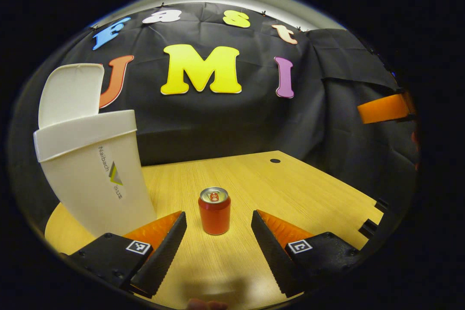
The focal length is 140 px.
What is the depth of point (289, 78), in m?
0.60
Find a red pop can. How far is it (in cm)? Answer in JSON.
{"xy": [214, 210], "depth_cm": 22.6}
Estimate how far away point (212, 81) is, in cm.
52.2
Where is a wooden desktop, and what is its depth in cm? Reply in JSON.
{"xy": [291, 189], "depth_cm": 41.1}
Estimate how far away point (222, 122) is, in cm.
61.9
